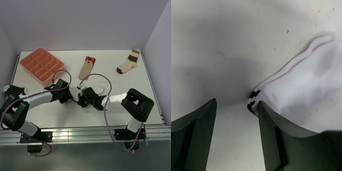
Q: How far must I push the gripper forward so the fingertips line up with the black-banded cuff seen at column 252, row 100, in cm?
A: ~1.4 cm
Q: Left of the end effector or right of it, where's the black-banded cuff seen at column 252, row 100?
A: right
